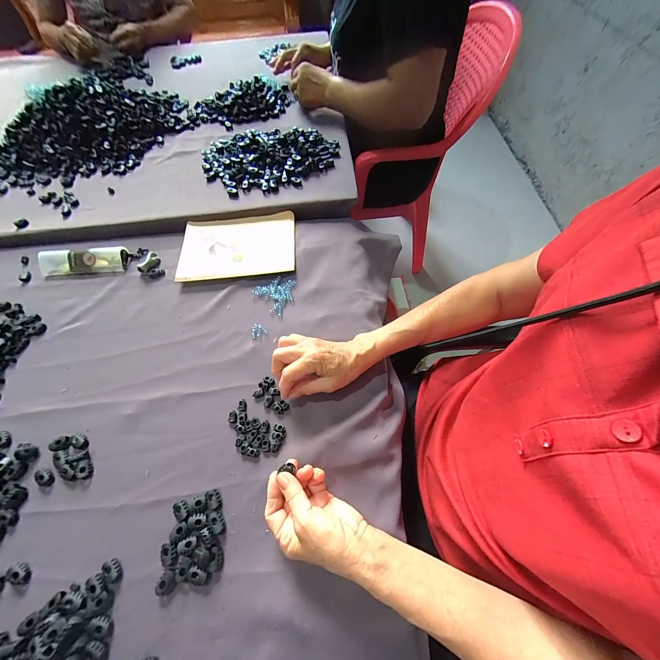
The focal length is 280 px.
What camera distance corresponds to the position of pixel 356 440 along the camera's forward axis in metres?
0.345

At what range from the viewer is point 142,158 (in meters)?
0.656

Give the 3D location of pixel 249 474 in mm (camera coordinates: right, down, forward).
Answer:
(-101, 181, 348)

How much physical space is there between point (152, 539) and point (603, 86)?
1802mm

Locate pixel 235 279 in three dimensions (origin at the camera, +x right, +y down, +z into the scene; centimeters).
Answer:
(-16.5, -8.8, 48.4)

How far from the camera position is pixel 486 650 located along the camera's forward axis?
0.703 feet

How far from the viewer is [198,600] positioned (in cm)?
29.5

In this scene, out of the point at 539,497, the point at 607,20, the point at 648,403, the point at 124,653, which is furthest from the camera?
the point at 607,20

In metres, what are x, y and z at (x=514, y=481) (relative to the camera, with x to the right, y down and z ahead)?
(0.166, 0.137, 0.250)

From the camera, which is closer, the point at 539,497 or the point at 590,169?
the point at 539,497

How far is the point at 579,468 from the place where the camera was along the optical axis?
179 mm

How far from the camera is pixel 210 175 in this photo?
0.595 metres

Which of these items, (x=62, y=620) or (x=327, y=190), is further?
(x=327, y=190)

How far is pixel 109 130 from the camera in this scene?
2.136 feet

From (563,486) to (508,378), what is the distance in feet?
0.307

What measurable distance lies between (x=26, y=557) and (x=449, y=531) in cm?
49.2

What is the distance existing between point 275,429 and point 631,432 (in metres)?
0.329

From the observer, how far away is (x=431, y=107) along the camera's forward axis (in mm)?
607

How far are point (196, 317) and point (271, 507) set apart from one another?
31.3 centimetres

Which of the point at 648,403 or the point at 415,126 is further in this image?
the point at 415,126

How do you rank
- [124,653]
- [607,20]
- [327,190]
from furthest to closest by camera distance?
[607,20], [327,190], [124,653]

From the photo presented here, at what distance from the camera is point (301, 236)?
1.680 ft

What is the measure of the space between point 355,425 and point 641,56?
1.512 metres
